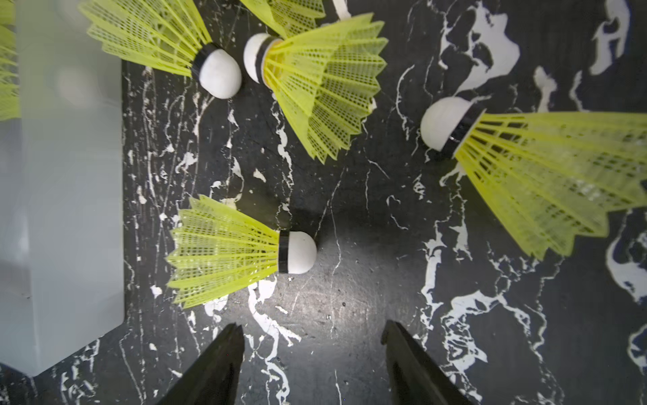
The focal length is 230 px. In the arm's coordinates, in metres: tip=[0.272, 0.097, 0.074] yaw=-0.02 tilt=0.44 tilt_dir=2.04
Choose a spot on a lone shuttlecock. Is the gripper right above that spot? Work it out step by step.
Lone shuttlecock: pixel (227, 250)
Going straight down, the gripper lands at: (335, 274)
Error right in the image ≈ -0.059 m
Error up in the image ≈ 0.022 m
Image right, in the arm's axes = (cos(yaw), sin(yaw)) = (cos(-0.02), sin(-0.02)) = (1.000, -0.020)
Image up, in the arm's axes = (-sin(yaw), cos(yaw)) = (0.020, 1.000)
Move = error right × image right + error up × image up = -0.059 × (1.000, -0.020) + 0.022 × (0.020, 1.000) = (-0.059, 0.023) m
New position = tip + move = (0.272, 0.097) + (-0.059, 0.023) = (0.213, 0.120) m
Distance to move = √((-0.059)² + 0.023²) = 0.063 m
Lined up (within 0.02 m)? 0.063 ≥ 0.02, so no
